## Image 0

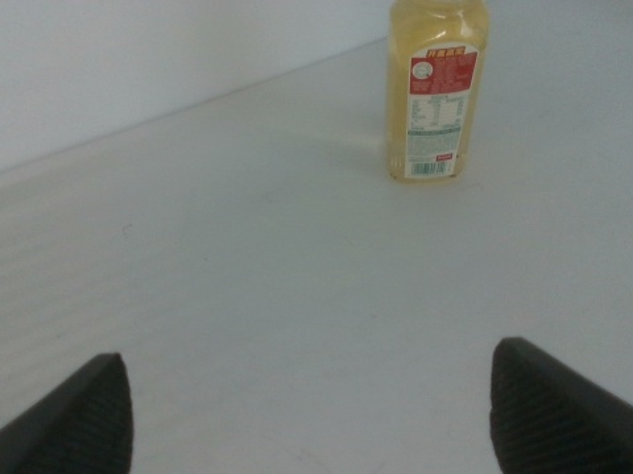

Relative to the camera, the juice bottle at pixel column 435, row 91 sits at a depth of 38.8 cm.
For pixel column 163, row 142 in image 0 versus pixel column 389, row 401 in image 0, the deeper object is pixel column 163, row 142 in image 0.
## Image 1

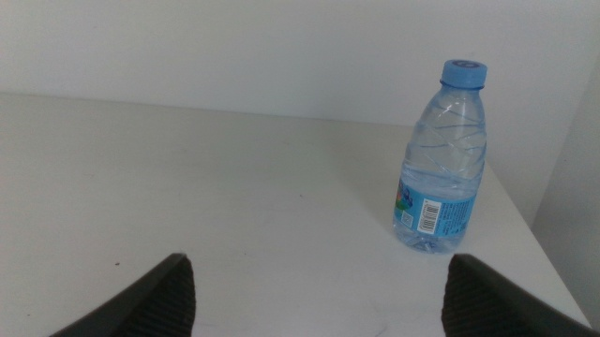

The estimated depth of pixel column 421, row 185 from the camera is 36.0 cm.
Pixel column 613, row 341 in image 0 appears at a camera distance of 37.5 cm.
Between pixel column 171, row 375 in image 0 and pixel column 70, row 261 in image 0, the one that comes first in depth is pixel column 171, row 375 in image 0.
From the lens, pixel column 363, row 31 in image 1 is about 59.1 cm away.
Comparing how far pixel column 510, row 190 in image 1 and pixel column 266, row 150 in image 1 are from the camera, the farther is pixel column 510, row 190 in image 1.
